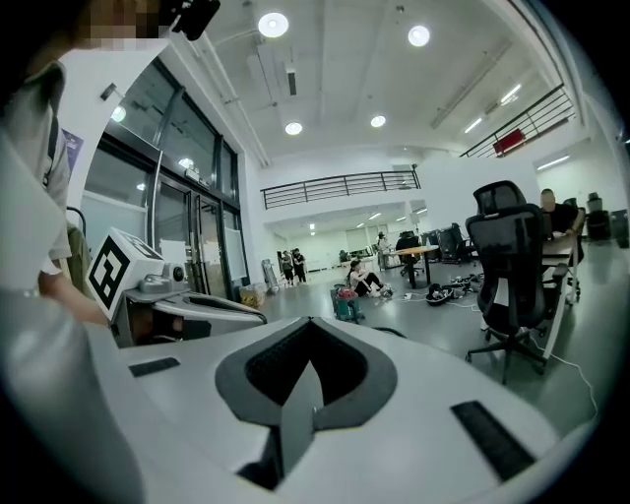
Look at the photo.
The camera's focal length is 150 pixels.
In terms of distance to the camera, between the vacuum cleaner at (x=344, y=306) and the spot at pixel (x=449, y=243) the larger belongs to the spot at pixel (x=449, y=243).
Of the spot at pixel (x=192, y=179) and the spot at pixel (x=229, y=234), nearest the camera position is the spot at pixel (x=192, y=179).
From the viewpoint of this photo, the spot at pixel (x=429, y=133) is 4.93 m away.
